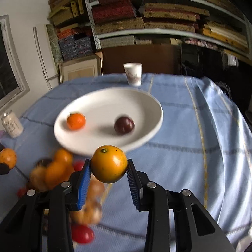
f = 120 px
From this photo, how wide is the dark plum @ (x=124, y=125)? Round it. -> 4 centimeters, roughly.
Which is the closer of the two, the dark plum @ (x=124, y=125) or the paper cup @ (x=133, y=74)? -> The dark plum is closest.
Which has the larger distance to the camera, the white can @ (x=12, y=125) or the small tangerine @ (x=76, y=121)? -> The more distant is the white can.
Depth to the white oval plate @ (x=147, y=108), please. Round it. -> Roughly 29 centimeters from the viewpoint.
